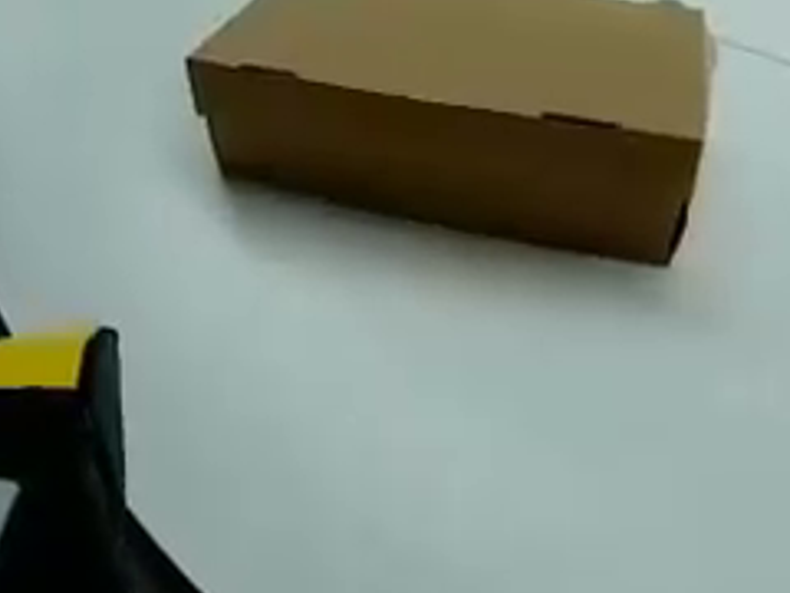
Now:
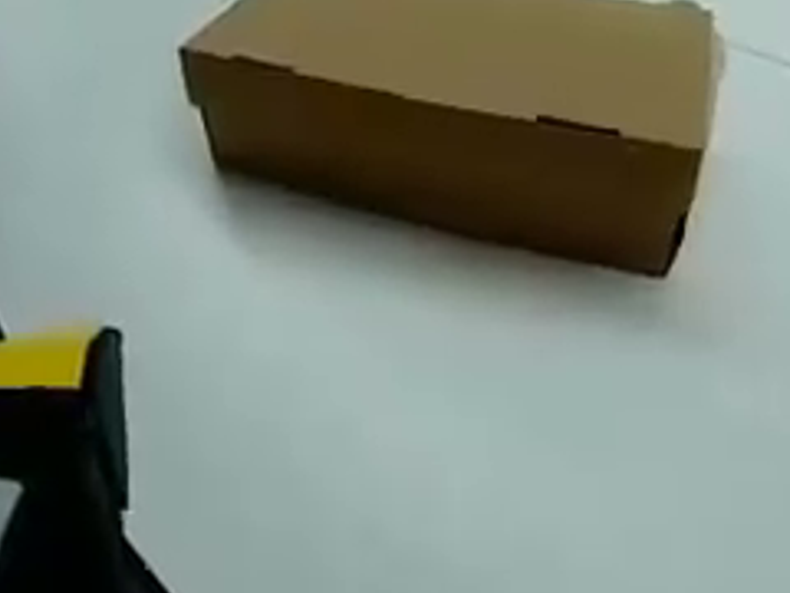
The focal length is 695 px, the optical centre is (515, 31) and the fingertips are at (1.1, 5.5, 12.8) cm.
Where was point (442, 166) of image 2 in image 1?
[447, 165]
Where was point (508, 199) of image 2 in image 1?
[512, 195]
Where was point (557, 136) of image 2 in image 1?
[561, 132]
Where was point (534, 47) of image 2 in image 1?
[533, 48]
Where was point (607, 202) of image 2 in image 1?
[607, 196]
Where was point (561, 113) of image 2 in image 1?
[566, 110]
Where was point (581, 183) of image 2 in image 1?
[582, 177]
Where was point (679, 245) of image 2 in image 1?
[681, 235]
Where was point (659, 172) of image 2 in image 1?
[659, 165]
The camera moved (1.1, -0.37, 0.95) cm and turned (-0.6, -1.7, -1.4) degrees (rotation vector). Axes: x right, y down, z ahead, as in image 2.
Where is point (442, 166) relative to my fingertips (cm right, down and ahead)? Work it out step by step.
Match in image 1: (447, 165)
Lens distortion: small
Without the rotation = (447, 165) rotated by (0.6, 1.7, 1.4) degrees = (465, 156)
Parallax in x = 465 - 442 = 23 px
Pixels from centre = 465 - 515 = -50 px
Depth = (focal length × move right - pixels from centre × move ahead) / parallax = (695 × 1.1 - (-50) × 0.95) / 23 = (764.5 - (-47.5)) / 23 = 812 / 23 = 35.3 cm
Right of the camera ≈ -3.8 cm
Down from the camera ≈ 7.0 cm
Offset = (right, down, depth) - fingertips = (-3.8, 7.0, 35.3) - (1.1, 5.5, 12.8) = (-4.9, 1.5, 22.5) cm
Between the fingers? no
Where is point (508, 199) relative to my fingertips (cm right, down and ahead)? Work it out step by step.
Match in image 1: (512, 195)
Lens distortion: small
Without the rotation = (512, 195) rotated by (0.6, 1.7, 1.4) degrees = (529, 188)
Parallax in x = 529 - 508 = 21 px
Pixels from centre = 529 - 515 = 14 px
Depth = (focal length × move right - pixels from centre × move ahead) / parallax = (695 × 1.1 - 14 × 0.95) / 21 = (764.5 - 13.3) / 21 = 751.2 / 21 = 35.8 cm
Right of the camera ≈ -0.4 cm
Down from the camera ≈ 8.8 cm
Offset = (right, down, depth) - fingertips = (-0.4, 8.8, 35.8) - (1.1, 5.5, 12.8) = (-1.5, 3.3, 23.0) cm
Between the fingers? no
